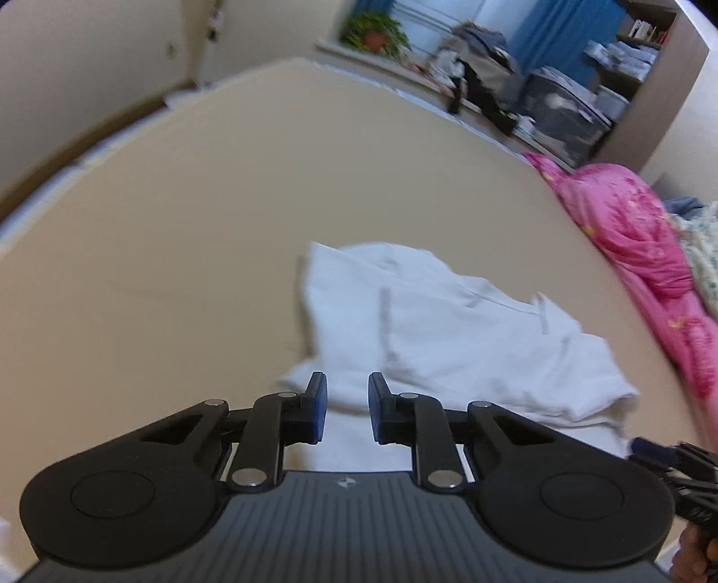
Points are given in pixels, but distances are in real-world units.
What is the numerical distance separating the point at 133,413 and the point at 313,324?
167 mm

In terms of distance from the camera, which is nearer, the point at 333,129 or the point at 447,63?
the point at 333,129

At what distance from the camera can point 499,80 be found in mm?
1683

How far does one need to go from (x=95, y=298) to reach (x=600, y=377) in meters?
0.62

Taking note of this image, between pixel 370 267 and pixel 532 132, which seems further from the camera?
pixel 532 132

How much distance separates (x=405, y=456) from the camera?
0.25 meters

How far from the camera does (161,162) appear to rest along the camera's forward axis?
37.9cm

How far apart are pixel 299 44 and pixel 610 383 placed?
2.03m

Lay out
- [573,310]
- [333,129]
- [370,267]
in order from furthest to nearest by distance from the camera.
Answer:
[333,129] → [573,310] → [370,267]

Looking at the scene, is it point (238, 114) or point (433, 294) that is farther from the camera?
point (238, 114)

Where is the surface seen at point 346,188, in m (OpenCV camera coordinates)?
(-0.010, -0.170, 0.490)

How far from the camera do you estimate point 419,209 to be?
53.4 centimetres

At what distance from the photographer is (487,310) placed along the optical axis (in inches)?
15.28

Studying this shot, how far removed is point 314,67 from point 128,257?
118.9 cm

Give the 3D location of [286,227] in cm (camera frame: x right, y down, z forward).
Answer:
(-7.8, -8.5, 37.9)

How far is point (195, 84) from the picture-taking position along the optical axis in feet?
5.24

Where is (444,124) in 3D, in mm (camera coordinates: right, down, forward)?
(344, -662, 1100)

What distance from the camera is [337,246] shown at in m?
0.39

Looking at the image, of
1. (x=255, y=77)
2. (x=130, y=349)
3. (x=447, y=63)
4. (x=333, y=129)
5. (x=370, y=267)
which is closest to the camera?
(x=130, y=349)

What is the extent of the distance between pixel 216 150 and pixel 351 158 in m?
0.24

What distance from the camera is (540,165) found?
1316 mm

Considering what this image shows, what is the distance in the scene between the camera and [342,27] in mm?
1542

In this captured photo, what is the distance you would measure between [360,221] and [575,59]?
2.81 metres
